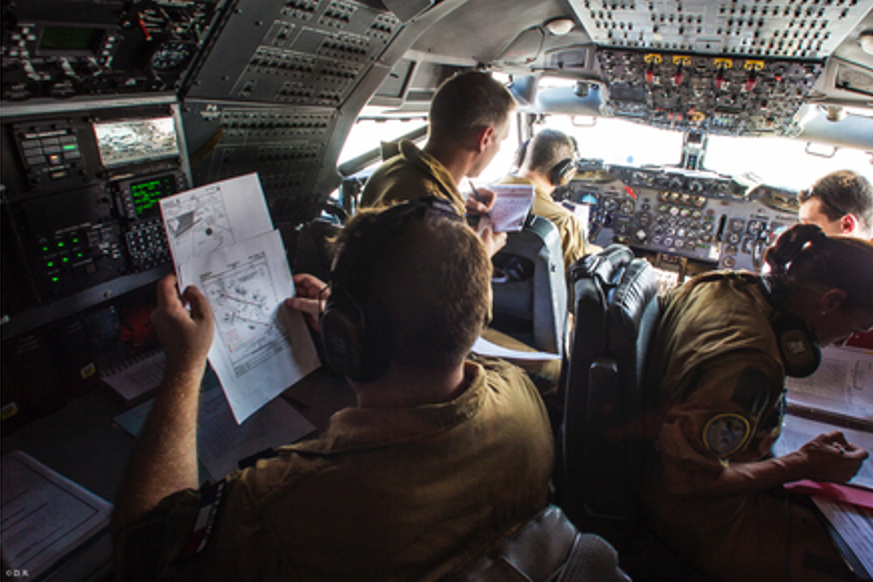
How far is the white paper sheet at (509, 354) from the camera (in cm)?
158.8
